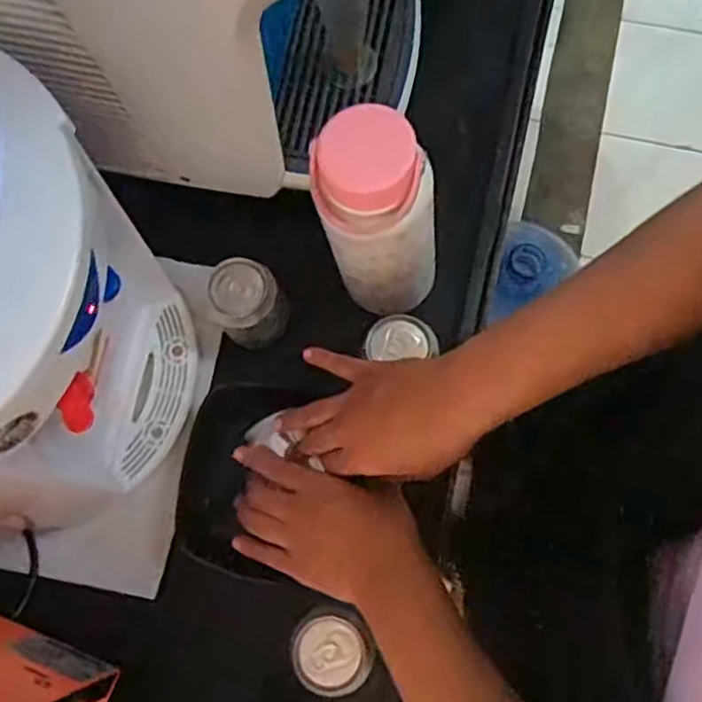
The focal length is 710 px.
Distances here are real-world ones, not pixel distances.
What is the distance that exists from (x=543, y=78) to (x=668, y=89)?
38.2 centimetres

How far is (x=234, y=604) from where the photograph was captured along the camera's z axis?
0.70m

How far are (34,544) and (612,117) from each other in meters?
1.59

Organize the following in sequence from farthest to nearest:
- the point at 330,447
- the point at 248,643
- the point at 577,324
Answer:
the point at 248,643 → the point at 330,447 → the point at 577,324

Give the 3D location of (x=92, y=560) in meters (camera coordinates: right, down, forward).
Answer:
(-0.236, 0.191, 0.645)

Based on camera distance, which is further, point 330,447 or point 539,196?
point 539,196

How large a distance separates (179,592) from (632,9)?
1563 millimetres

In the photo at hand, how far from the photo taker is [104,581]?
0.64m

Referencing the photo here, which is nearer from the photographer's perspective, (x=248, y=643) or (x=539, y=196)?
(x=248, y=643)

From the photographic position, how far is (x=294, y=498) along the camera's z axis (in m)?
0.54

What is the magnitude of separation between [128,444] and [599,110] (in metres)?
1.26

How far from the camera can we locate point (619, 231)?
5.618ft

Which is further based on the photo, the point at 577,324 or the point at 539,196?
the point at 539,196

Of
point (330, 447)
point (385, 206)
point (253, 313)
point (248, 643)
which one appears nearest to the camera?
point (385, 206)

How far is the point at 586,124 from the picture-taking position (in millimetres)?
1485

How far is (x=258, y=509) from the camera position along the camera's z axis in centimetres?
55.7

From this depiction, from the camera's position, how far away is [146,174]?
673mm

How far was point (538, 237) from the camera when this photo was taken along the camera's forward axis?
3.549 feet

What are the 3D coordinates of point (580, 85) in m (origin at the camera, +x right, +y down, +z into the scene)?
(0.482, -0.558, 1.488)

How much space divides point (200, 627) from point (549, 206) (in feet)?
3.73

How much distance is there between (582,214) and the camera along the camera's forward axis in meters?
1.49

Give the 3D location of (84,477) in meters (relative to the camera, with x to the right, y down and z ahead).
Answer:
(-0.237, 0.112, 0.630)

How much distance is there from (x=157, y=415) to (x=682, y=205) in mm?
473
